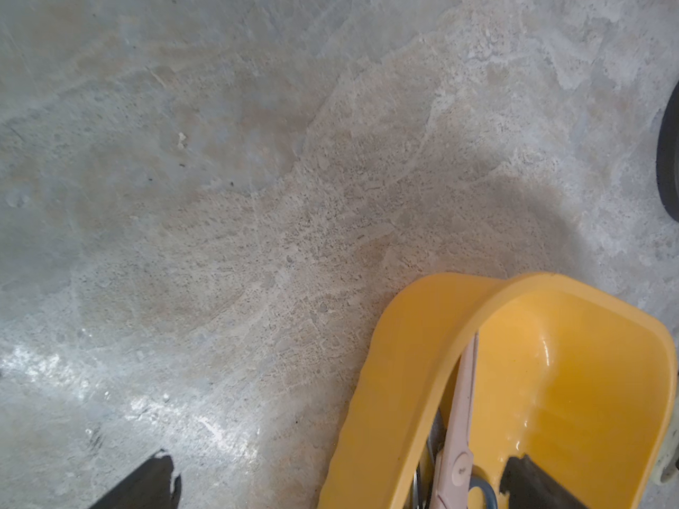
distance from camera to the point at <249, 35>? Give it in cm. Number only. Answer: 13.7
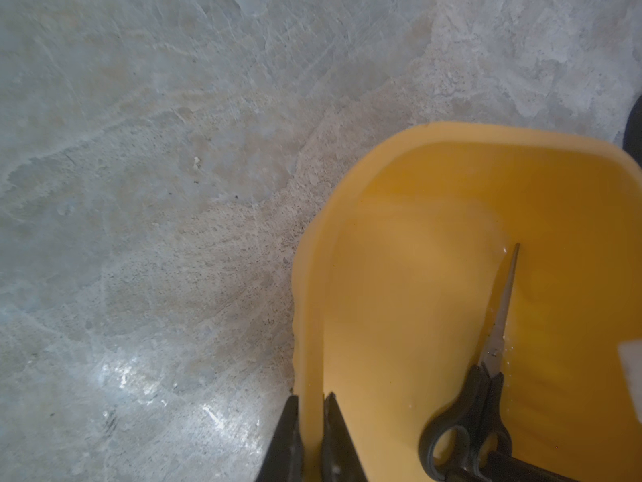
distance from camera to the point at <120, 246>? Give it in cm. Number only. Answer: 11.5
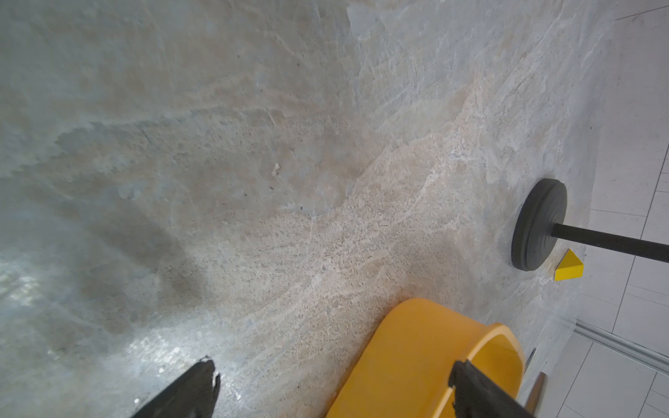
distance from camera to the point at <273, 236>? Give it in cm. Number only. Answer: 12.4
